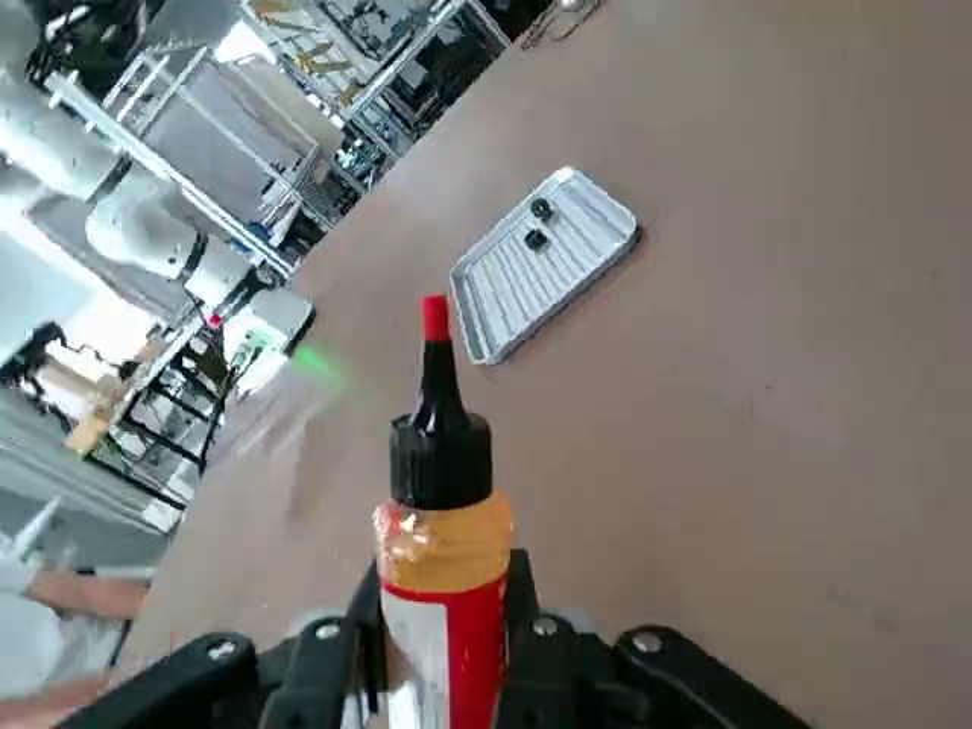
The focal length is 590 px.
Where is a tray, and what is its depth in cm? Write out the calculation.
Position in the image: (565, 271)
Edges: (460, 327), (608, 196)
Apparent span = sqrt((608 - 460)^2 + (327 - 196)^2) = 198 px
True span: about 20.0 cm
Depth = focal length * true span / apparent span = 590 * 20.0 / 198 = 59.6 cm
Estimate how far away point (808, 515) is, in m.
0.267
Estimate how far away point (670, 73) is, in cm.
70.0
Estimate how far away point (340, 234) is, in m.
1.592
